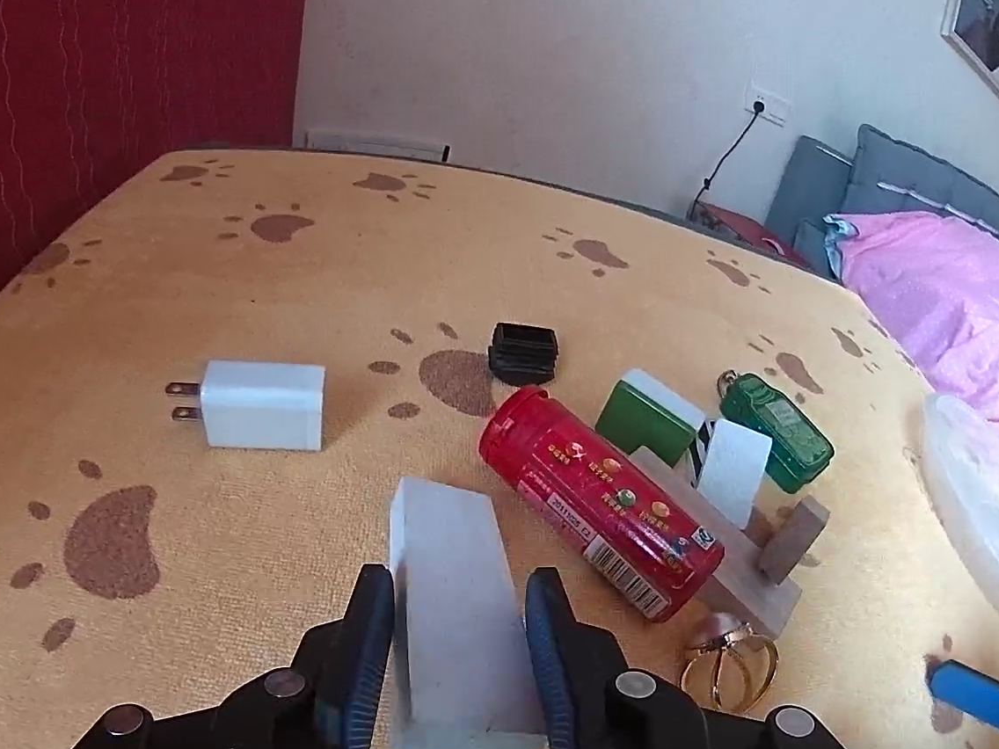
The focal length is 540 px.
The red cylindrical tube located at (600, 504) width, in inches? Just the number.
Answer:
1.2
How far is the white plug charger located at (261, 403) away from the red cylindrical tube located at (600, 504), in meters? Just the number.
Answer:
0.115
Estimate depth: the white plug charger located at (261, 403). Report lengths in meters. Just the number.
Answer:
0.172
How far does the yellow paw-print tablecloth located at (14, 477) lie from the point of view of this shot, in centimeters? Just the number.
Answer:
15.5
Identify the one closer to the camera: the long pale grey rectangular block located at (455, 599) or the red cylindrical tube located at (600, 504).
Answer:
long pale grey rectangular block
